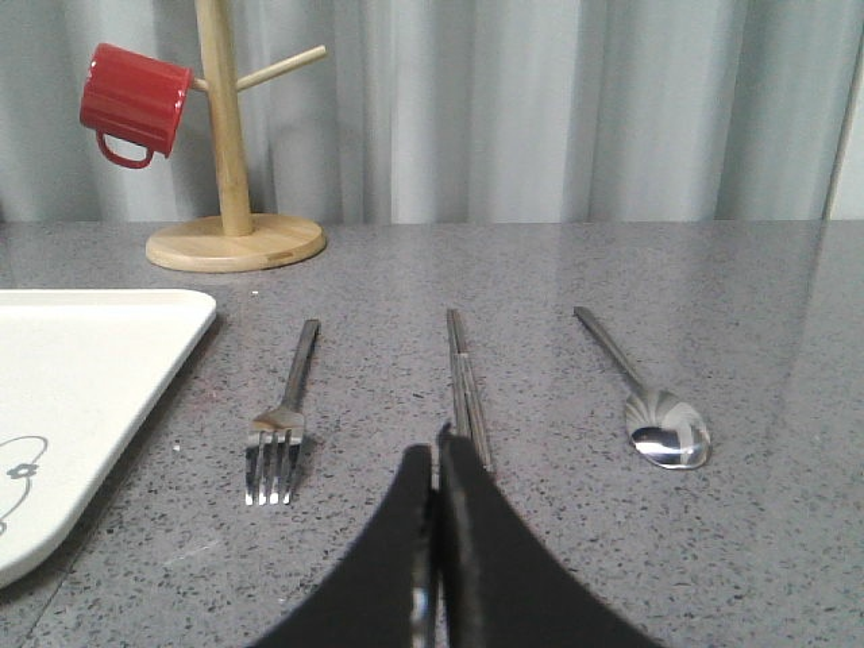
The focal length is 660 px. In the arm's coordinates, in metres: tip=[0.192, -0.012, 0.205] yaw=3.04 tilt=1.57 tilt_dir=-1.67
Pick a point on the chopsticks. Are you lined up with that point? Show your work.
Chopsticks: pixel (463, 382)
Where the gripper would land, going straight down: below the image
Error right in the image: about 0.012 m
Error up in the image: about 0.225 m
Image right, in the arm's axes = (cos(yaw), sin(yaw)) = (cos(3.04), sin(3.04)) = (-0.995, 0.101)
Image up, in the arm's axes = (-sin(yaw), cos(yaw)) = (-0.101, -0.995)
Move = error right * image right + error up * image up = 0.012 * (-0.995, 0.101) + 0.225 * (-0.101, -0.995) = (-0.035, -0.223) m
Goal = tip + move = (0.192, -0.012) + (-0.035, -0.223) = (0.157, -0.235) m
Distance to move = sqrt((-0.035)^2 + (-0.223)^2) = 0.226 m
Lined up (within 0.02 m)? 0.226 >= 0.02, so no
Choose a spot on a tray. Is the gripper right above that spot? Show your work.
Tray: pixel (69, 392)
Where the gripper would land, going straight down: below the image
Error right in the image: about -0.192 m
Error up in the image: about 0.212 m
Image right, in the arm's axes = (cos(yaw), sin(yaw)) = (cos(3.04), sin(3.04)) = (-0.995, 0.101)
Image up, in the arm's axes = (-sin(yaw), cos(yaw)) = (-0.101, -0.995)
Move = error right * image right + error up * image up = -0.192 * (-0.995, 0.101) + 0.212 * (-0.101, -0.995) = (0.170, -0.230) m
Goal = tip + move = (0.192, -0.012) + (0.170, -0.230) = (0.362, -0.242) m
Distance to move = sqrt(0.170^2 + (-0.230)^2) = 0.286 m
Lined up (within 0.02 m)? 0.286 >= 0.02, so no
